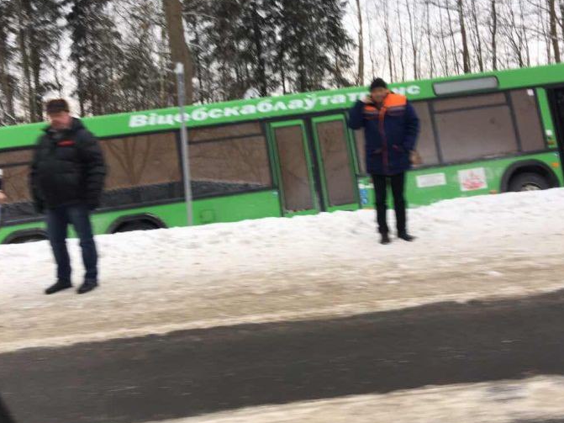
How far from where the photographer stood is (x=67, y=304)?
495 cm

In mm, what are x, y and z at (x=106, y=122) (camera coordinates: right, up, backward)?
(-3525, 1788, -11280)

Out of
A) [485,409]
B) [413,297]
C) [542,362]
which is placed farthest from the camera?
[413,297]

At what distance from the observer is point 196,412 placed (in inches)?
101

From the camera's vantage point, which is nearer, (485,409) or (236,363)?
(485,409)

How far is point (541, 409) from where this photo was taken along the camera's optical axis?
235cm

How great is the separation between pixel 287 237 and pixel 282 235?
4.3 inches

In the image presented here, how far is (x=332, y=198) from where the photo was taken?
38.2 feet

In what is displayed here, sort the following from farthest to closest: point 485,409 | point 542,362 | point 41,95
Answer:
point 41,95
point 542,362
point 485,409

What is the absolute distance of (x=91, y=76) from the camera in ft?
98.2

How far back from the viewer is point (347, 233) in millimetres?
7320

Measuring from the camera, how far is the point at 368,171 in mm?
6618

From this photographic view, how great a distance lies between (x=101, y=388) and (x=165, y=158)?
8.63 meters

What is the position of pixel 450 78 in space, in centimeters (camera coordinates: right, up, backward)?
(353, 280, -1198)

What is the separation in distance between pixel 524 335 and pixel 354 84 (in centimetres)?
2672

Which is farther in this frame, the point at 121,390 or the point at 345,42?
the point at 345,42

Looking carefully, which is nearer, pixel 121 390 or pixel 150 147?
pixel 121 390

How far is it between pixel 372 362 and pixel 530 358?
79 centimetres

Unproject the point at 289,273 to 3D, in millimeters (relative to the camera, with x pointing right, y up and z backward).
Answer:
(71, -599, -5520)

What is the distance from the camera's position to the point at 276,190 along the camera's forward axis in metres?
11.5

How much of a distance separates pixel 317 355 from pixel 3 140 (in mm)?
9609

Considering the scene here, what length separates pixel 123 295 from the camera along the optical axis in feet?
16.7

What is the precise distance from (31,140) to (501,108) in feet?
31.3
